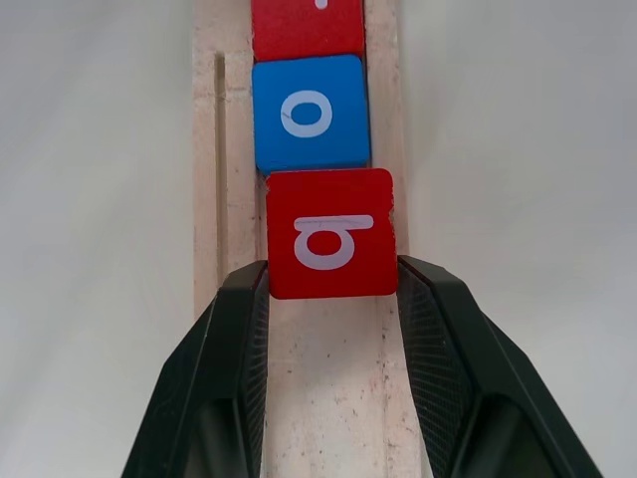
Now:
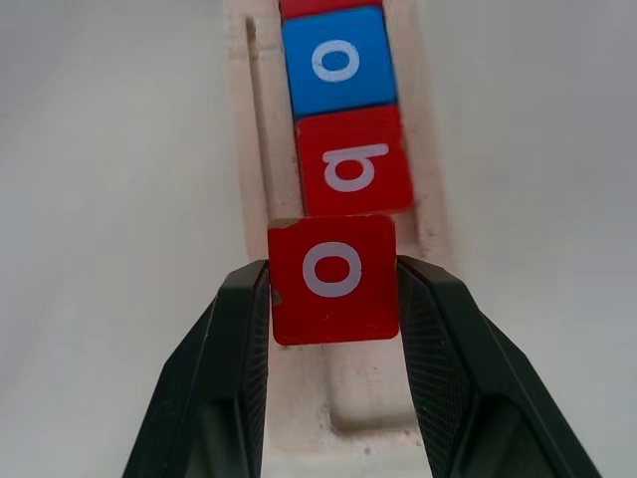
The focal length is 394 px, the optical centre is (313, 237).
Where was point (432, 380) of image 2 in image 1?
on the gripper
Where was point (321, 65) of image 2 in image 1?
[290, 117]
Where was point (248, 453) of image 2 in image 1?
on the gripper
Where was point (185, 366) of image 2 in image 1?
on the gripper
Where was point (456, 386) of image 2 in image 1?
on the gripper
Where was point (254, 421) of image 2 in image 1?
on the gripper
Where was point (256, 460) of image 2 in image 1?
on the gripper
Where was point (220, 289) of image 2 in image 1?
on the gripper
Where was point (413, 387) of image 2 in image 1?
on the gripper
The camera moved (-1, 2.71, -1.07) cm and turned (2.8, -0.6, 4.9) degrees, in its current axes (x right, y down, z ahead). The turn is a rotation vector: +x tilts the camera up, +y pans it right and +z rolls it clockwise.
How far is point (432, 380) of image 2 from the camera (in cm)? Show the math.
In image 1: it moves with the camera, so can't triangulate
Depth ≈ 7.2 cm
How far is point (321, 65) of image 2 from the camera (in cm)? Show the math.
In image 1: (290, 117)
Lens distortion: small
Corrected for the turn = (290, 117) rotated by (-2.8, 0.6, -4.9) degrees = (285, 140)
Parallax in y = 140 − 65 = 75 px
Pixels from centre = 140 − 237 = -97 px
Depth = (focal length × move down − pixels from centre × move ahead) / parallax = (394 × 2.71 − (-97) × (-1.07)) / 75 = (1067.74 − 103.79) / 75 = 963.95 / 75 = 12.9 cm
